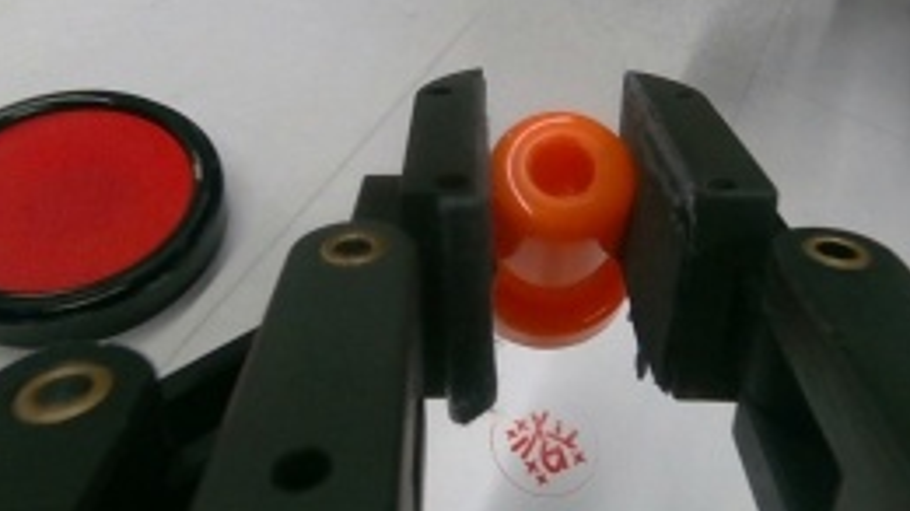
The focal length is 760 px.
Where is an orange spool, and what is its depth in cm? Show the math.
Pixel: (558, 162)
Edges: (565, 113), (565, 344)
Apparent size = 344 - 113 = 231 px
Real size: about 3.1 cm
Distance from the camera = focal length * real size / apparent size = 760 * 3.1 / 231 = 10.2 cm
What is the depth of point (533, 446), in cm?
16.6
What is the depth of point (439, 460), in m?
0.161
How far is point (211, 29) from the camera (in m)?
0.236
